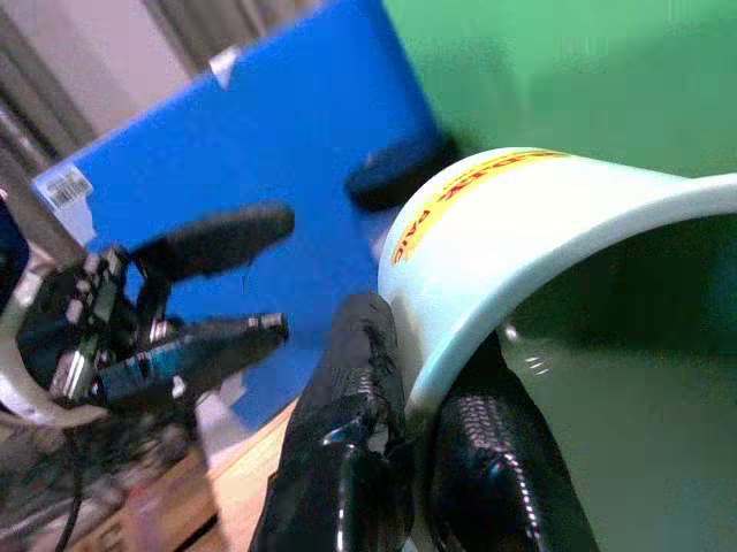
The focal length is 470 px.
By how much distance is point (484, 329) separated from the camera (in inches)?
2.51

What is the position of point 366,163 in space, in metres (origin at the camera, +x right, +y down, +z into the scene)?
(-0.002, -0.103, 0.439)

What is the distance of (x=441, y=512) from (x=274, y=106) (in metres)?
0.41

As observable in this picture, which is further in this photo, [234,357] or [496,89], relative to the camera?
[496,89]

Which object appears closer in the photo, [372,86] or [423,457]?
[423,457]

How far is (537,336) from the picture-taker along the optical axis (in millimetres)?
155

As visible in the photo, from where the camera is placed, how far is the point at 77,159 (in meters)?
0.39

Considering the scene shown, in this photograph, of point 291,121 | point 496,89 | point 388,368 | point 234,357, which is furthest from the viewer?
point 291,121

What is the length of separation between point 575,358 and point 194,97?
381 mm

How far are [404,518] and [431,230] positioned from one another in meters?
0.06

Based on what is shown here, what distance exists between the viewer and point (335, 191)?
1.481 feet

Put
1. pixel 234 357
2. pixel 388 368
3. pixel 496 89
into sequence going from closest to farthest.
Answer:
pixel 388 368 → pixel 234 357 → pixel 496 89

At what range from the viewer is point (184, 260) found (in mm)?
237

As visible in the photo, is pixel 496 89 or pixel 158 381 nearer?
pixel 158 381

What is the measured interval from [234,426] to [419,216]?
45.8cm

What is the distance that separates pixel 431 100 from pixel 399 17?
0.07 meters

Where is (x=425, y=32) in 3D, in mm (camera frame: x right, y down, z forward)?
(41, -173, 335)

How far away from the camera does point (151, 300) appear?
0.22 metres

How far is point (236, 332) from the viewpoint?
157mm

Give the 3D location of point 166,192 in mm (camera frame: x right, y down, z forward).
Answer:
(-180, -72, 415)

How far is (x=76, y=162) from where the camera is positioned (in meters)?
0.39

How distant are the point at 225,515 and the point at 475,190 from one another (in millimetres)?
397

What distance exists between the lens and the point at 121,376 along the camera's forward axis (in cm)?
16.2
